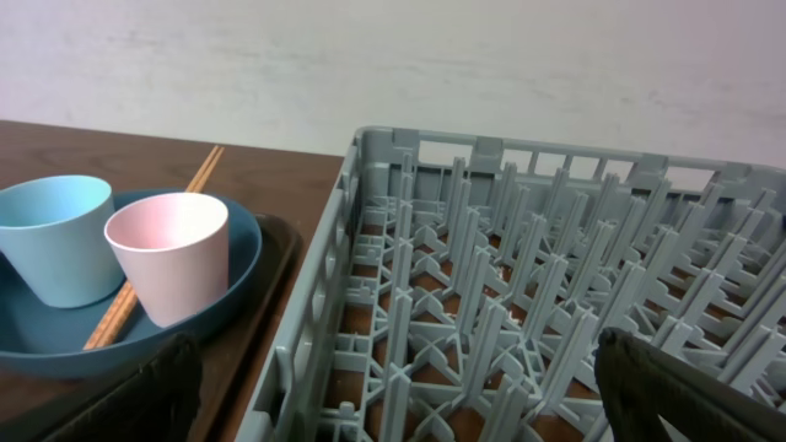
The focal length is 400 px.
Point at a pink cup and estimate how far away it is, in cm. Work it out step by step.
Position in the image: (167, 232)
Edges: (152, 196), (209, 304)
Span in pixels = sqrt((209 - 152)^2 + (304 - 196)^2) = 122 px
True span: about 9.0 cm
Depth = focal length * true span / span in pixels = 400 * 9.0 / 122 = 29.5 cm
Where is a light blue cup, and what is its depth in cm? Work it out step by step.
Position in the image: (55, 208)
Edges: (49, 177), (68, 307)
Span in pixels = sqrt((68 - 49)^2 + (307 - 177)^2) = 131 px
True span: about 10.0 cm
Depth = focal length * true span / span in pixels = 400 * 10.0 / 131 = 30.5 cm
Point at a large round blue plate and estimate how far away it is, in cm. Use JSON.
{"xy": [44, 332], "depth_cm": 28.6}
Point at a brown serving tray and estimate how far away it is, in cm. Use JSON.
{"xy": [26, 391], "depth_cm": 25.1}
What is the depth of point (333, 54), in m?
0.53
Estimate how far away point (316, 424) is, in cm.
23.2
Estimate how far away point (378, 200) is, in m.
0.44
